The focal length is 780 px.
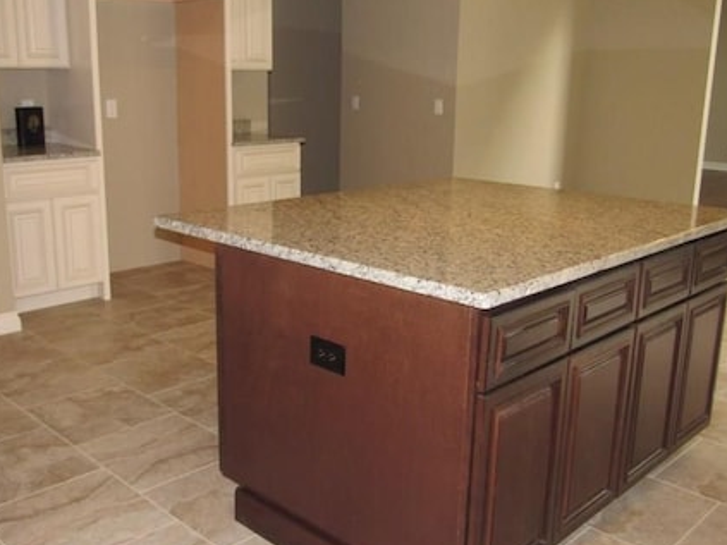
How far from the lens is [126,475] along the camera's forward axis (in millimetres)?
2844

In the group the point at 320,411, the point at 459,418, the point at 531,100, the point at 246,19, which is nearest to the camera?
the point at 459,418

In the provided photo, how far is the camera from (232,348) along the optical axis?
96.4 inches

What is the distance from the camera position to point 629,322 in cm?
242

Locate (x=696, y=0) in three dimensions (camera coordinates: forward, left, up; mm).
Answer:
(6709, -2783, 2274)

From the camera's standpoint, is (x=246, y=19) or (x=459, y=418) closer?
(x=459, y=418)

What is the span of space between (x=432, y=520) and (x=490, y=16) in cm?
492

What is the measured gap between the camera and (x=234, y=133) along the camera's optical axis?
583cm

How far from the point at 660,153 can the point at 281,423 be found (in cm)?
582

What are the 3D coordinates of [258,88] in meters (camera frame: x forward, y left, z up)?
(5.99, 0.81, 1.42)

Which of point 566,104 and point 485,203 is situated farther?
point 566,104

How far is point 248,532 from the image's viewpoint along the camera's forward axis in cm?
252

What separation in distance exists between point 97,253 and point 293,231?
2.90m

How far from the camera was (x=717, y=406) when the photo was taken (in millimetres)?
3646

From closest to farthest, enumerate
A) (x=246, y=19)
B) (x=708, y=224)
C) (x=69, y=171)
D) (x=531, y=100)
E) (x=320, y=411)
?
1. (x=320, y=411)
2. (x=708, y=224)
3. (x=69, y=171)
4. (x=246, y=19)
5. (x=531, y=100)

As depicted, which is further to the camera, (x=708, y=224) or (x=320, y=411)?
(x=708, y=224)

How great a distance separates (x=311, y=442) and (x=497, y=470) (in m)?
0.57

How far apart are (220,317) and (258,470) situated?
1.65 ft

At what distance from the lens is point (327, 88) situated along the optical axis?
293 inches

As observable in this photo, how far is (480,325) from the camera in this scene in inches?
72.5

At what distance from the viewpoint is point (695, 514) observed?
274cm

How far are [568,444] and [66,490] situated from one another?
5.63 ft

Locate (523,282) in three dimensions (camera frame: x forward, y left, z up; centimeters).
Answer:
(184, -37, -2)
